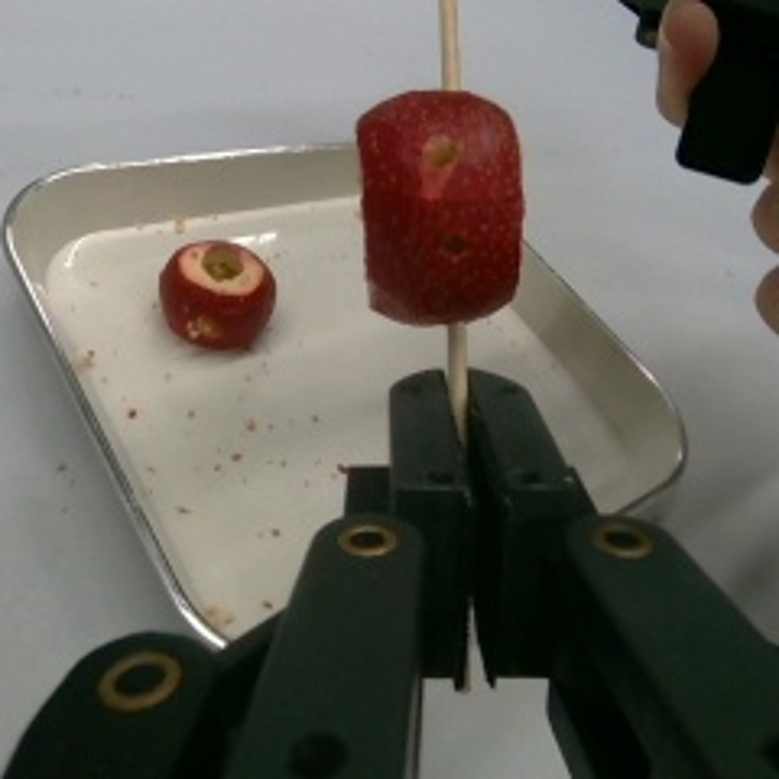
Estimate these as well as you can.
(1) Determine the physical width of the spare cored strawberry. Use m.
Solution: 0.028 metres
(2) Which is farther away in this picture, the spare cored strawberry or the shallow square metal tray?
Solution: The shallow square metal tray
